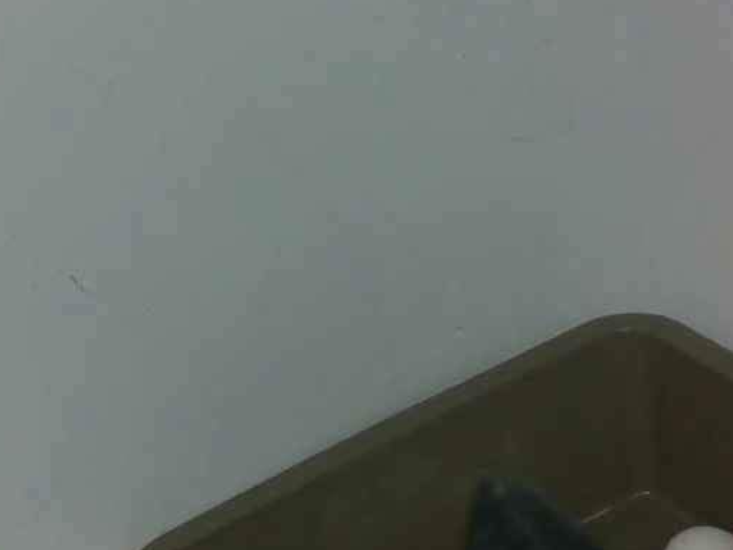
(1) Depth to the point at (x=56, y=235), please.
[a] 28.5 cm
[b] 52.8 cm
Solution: [b]
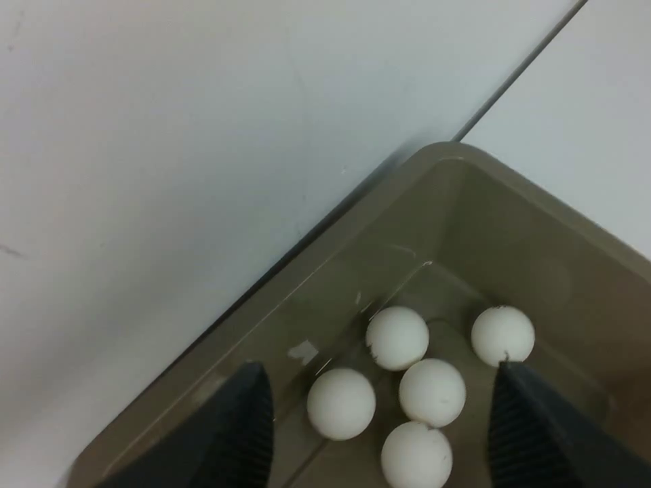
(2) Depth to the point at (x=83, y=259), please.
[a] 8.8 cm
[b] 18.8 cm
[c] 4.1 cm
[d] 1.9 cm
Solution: [b]
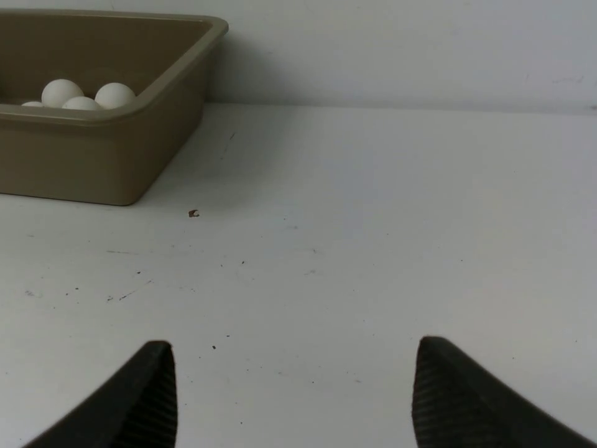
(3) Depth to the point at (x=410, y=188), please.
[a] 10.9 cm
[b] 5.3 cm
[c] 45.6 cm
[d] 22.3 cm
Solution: [c]
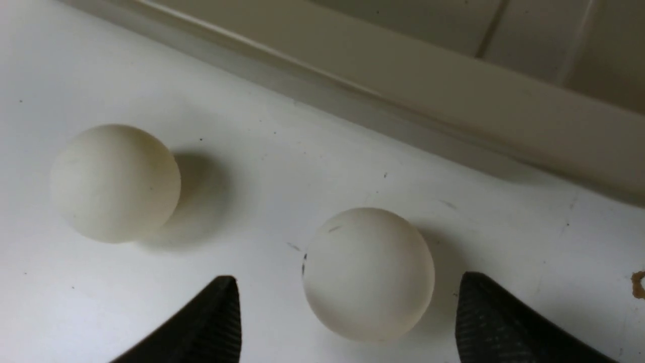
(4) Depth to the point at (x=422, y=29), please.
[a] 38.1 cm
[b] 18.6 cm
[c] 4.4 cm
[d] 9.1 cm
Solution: [b]
